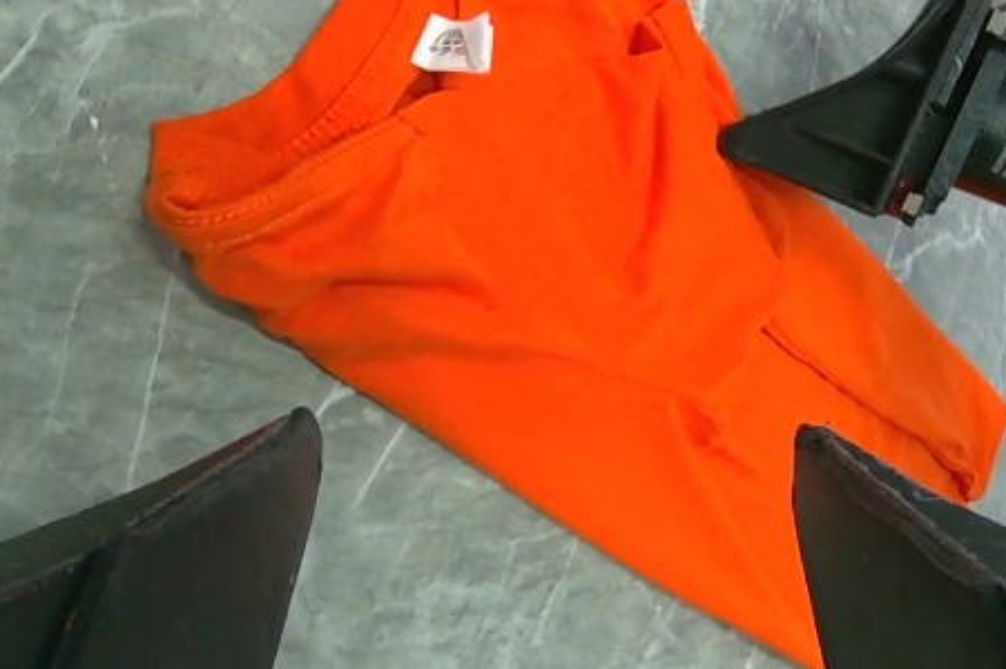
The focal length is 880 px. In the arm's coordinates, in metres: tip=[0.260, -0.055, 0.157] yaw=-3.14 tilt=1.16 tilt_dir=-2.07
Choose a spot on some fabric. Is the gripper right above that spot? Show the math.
Fabric: at (525, 253)
Spot straight below the gripper: (189, 411)
Offset right in the image ~ 0.116 m
Offset up in the image ~ 0.058 m
Image right, in the arm's axes = (cos(yaw), sin(yaw)) = (cos(-3.14), sin(-3.14)) = (-1.000, -0.002)
Image up, in the arm's axes = (-sin(yaw), cos(yaw)) = (0.002, -1.000)
Move = offset right * image right + offset up * image up = 0.116 * (-1.000, -0.002) + 0.058 * (0.002, -1.000) = (-0.116, -0.058) m
New position = tip + move = (0.260, -0.055) + (-0.116, -0.058) = (0.144, -0.113) m
Length of the move = sqrt((-0.116)**2 + (-0.058)**2) = 0.130 m
Lined up (within 0.02 m)? 0.130 >= 0.02, so no
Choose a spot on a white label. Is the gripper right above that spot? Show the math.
White label: at (449, 45)
Spot straight below the gripper: (189, 411)
Offset right in the image ~ 0.075 m
Offset up in the image ~ 0.124 m
Image right, in the arm's axes = (cos(yaw), sin(yaw)) = (cos(-3.14), sin(-3.14)) = (-1.000, -0.002)
Image up, in the arm's axes = (-sin(yaw), cos(yaw)) = (0.002, -1.000)
Move = offset right * image right + offset up * image up = 0.075 * (-1.000, -0.002) + 0.124 * (0.002, -1.000) = (-0.075, -0.124) m
New position = tip + move = (0.260, -0.055) + (-0.075, -0.124) = (0.185, -0.179) m
Length of the move = sqrt((-0.075)**2 + (-0.124)**2) = 0.145 m
Lined up (within 0.02 m)? 0.145 >= 0.02, so no
